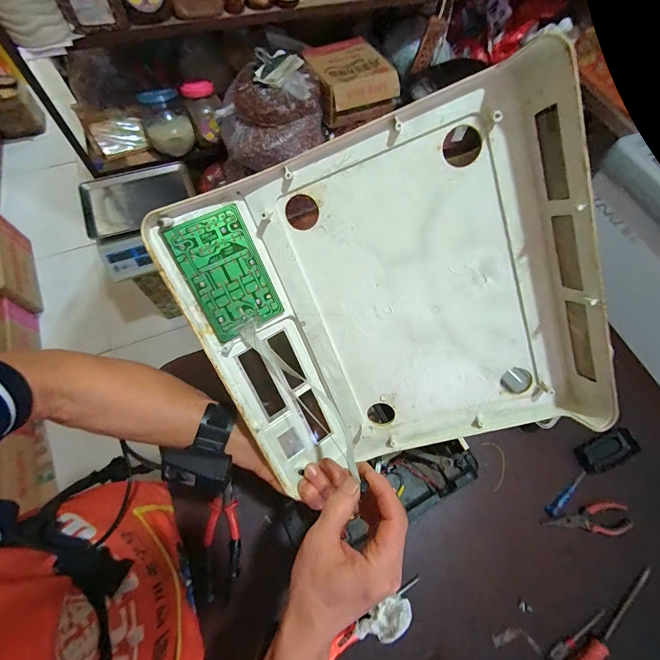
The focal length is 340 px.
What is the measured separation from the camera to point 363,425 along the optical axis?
0.401m

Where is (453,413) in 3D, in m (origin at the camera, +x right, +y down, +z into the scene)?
(0.141, 0.095, 0.386)

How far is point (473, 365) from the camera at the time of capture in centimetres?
36.2

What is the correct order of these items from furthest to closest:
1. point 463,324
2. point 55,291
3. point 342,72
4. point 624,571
point 55,291, point 342,72, point 624,571, point 463,324

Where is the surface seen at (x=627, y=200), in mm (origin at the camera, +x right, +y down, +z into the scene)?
(900, -393, 1024)

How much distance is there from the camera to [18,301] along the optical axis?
1285mm

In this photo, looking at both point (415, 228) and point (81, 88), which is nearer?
point (415, 228)

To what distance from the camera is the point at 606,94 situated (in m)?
1.152

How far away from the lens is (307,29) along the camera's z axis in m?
1.110

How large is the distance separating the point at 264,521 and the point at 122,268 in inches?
35.18

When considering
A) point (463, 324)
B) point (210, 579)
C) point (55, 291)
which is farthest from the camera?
point (55, 291)

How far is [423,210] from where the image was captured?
31.3 cm

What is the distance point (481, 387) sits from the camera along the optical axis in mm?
370

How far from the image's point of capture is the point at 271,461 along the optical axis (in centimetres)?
37.3

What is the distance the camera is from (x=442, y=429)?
15.51 inches

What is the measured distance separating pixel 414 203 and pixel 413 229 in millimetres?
23

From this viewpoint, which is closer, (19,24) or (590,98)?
(19,24)

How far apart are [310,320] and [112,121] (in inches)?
47.69

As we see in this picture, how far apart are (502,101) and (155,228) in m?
0.306

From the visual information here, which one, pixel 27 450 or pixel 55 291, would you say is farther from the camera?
pixel 55 291

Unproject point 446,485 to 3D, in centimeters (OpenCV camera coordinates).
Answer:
(19.3, 25.9, 56.4)

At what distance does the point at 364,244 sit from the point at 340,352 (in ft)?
0.387

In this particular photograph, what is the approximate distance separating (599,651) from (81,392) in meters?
0.780
